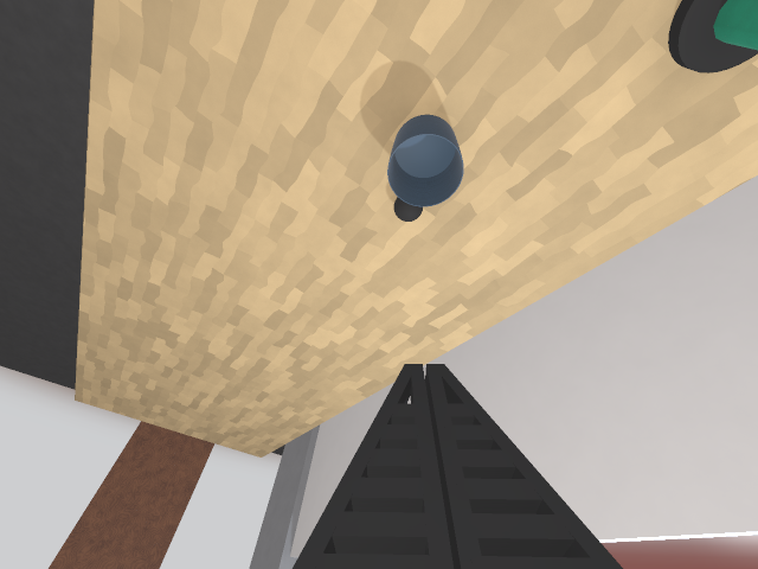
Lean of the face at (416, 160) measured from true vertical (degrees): 90
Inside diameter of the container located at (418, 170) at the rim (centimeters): 8.0
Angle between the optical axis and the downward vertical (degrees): 44
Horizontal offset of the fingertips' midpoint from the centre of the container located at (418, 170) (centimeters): 7.5
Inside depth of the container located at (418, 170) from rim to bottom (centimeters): 6.8
